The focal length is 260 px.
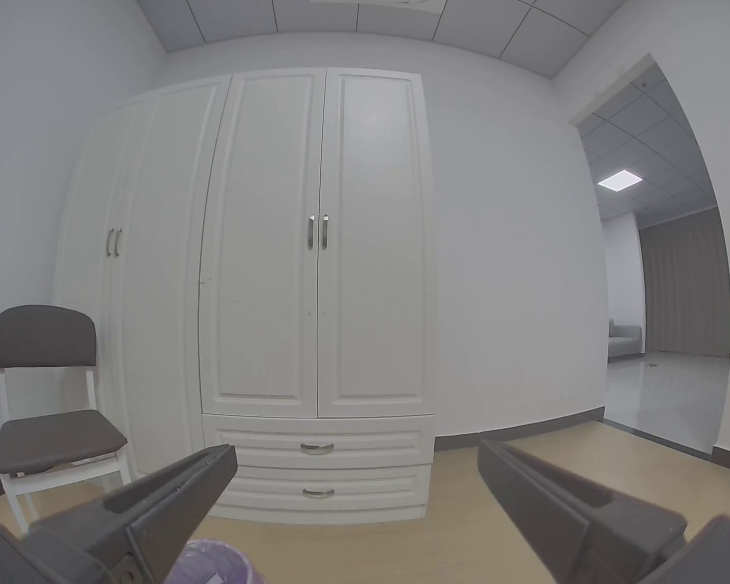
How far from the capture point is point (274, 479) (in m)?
0.746

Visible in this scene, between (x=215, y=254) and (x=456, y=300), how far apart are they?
121.9 cm

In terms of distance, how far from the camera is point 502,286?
1.505m

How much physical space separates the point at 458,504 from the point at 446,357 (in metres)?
0.752

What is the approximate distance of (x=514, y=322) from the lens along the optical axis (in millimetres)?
1493

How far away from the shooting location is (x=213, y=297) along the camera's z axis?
31.01 inches

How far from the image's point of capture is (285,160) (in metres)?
0.859

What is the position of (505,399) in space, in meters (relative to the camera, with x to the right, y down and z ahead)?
(0.875, 0.643, 1.442)

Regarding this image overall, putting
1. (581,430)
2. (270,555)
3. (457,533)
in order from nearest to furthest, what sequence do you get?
(270,555) → (457,533) → (581,430)

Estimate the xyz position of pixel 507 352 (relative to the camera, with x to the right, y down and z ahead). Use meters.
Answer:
(0.861, 0.349, 1.470)

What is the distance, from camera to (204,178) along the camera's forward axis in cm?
82.0

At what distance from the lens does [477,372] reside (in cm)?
143.8

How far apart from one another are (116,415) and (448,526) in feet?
4.370

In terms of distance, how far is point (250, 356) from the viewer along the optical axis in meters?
0.785

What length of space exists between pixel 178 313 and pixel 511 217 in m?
1.831

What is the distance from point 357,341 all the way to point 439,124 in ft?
5.038

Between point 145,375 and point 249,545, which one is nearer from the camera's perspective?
point 249,545

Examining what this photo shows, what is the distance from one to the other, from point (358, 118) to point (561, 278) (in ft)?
5.211

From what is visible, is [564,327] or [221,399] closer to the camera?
[221,399]

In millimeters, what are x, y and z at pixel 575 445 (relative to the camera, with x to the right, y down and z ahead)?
(1313, 902, 1210)

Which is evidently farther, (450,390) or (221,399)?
(450,390)

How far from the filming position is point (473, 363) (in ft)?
4.725

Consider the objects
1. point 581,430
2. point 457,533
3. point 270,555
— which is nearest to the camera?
point 270,555
